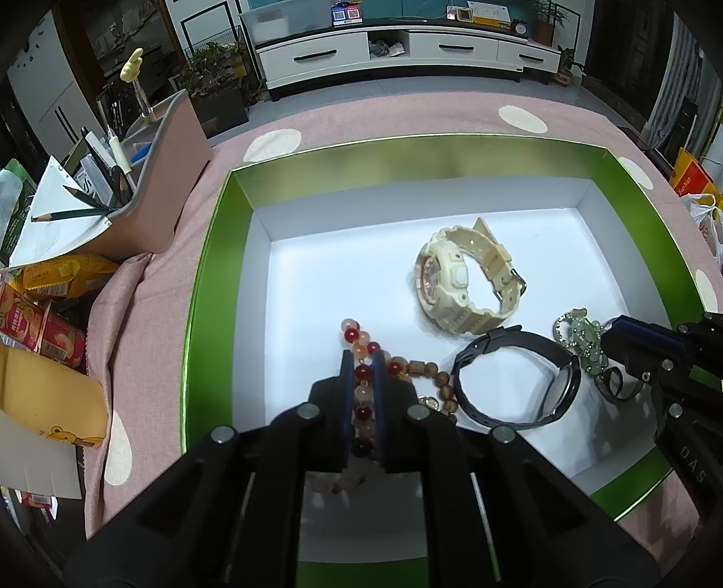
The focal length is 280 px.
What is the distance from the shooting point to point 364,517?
0.110 m

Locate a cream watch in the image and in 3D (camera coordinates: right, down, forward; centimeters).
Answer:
[461, 281], at (4.8, -0.3, 12.9)

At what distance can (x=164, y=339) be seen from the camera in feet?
0.575

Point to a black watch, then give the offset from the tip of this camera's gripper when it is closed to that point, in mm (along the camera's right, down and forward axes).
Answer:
(519, 381), offset (93, 21, 7)

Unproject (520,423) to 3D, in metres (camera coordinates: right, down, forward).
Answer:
(0.091, 0.078, 0.125)

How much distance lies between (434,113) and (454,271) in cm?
25.8

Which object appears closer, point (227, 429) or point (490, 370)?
point (227, 429)

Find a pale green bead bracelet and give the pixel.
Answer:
(583, 335)

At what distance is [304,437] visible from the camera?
0.233ft

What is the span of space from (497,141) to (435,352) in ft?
0.441

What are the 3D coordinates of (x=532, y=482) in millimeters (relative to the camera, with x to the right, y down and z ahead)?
(45, 51, 48)

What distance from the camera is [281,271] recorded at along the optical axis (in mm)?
190

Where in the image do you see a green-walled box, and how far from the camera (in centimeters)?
(212, 270), 11.7 centimeters

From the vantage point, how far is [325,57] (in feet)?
3.732

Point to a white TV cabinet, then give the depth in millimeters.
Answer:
(396, 54), 1209 millimeters

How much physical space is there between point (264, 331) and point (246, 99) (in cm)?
163.3

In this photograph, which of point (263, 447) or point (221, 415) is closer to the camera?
point (263, 447)

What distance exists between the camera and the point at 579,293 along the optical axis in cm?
15.7

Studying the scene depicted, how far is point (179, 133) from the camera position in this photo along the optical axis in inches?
8.59

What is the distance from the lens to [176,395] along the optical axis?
0.154 meters

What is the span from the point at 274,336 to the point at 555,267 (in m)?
0.203

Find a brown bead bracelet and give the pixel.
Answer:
(434,374)

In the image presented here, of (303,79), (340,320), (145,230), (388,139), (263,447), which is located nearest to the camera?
(263,447)
